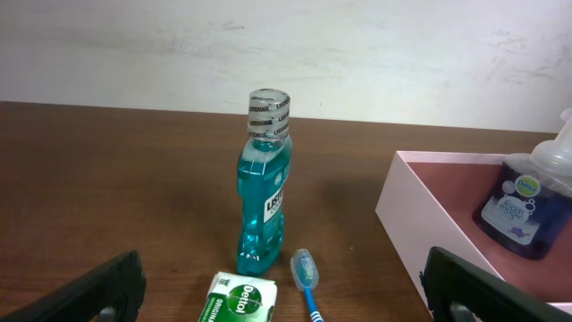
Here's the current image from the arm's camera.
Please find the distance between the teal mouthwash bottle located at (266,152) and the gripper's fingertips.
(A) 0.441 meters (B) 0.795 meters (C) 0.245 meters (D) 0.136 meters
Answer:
D
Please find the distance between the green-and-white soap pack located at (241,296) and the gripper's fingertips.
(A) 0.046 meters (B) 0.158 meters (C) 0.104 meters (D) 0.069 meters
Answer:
B
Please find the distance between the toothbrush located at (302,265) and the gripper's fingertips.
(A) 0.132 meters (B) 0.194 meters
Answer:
B
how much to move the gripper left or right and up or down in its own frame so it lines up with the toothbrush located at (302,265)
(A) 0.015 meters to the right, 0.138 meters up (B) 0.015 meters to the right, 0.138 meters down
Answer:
B
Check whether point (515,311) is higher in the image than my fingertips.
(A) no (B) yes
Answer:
A
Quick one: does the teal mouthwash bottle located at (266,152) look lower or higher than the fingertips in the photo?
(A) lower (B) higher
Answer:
B
